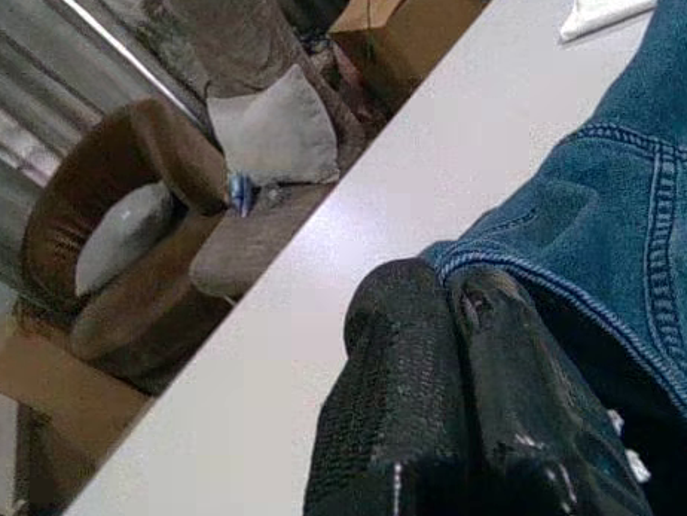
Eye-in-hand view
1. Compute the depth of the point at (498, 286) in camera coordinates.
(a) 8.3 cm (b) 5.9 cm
(a) 8.3 cm
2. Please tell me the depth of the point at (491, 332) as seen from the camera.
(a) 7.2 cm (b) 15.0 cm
(a) 7.2 cm
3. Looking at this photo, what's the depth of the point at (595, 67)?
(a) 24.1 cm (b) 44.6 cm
(b) 44.6 cm
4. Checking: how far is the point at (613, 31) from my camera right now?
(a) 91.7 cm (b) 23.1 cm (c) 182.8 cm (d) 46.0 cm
(d) 46.0 cm
